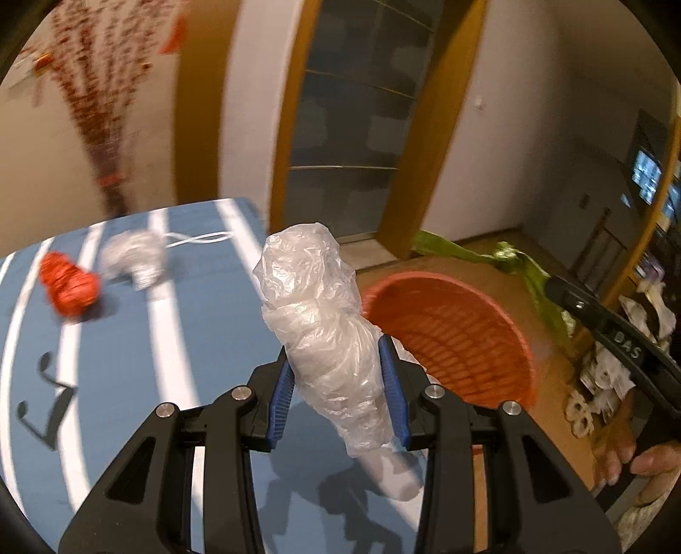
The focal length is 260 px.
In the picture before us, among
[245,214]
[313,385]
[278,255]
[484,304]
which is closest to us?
[313,385]

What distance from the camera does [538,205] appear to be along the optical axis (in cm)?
307.0

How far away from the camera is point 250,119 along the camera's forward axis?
724mm

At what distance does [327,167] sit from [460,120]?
87.0 centimetres

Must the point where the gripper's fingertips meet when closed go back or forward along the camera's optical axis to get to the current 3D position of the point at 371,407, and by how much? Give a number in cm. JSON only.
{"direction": "back", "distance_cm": 2.4}

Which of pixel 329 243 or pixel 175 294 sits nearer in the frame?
pixel 329 243

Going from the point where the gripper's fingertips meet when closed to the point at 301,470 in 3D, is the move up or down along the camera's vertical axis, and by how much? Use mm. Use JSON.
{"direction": "down", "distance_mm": 111}

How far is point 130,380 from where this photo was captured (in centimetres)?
16.8

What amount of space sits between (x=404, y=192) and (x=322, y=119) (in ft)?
2.415

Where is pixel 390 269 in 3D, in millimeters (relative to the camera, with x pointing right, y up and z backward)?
(336, 47, -1725)

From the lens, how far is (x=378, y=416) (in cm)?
10.8

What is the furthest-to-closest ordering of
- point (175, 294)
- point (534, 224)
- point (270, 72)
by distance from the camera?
1. point (534, 224)
2. point (270, 72)
3. point (175, 294)

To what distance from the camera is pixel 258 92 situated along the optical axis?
0.673 metres

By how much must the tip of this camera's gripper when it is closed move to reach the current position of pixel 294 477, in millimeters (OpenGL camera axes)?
(-33, -114, -21)

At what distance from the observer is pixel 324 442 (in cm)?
18.0

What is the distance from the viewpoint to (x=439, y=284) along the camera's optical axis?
1.338ft

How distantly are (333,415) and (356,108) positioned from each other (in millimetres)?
1463

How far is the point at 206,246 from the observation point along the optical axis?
337 mm

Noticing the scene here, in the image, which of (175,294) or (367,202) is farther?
(367,202)

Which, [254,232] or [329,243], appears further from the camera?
[254,232]

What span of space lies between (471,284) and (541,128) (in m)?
2.041

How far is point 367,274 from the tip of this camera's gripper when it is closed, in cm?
152.0

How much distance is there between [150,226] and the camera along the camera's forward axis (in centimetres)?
34.6

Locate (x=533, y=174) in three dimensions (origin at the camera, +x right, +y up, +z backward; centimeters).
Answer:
(236.1, 125.3, -237.3)

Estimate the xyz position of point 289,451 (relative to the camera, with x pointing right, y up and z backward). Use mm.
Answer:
(-39, -135, -168)

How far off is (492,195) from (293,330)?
2.564 m

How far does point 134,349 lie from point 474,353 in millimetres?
499
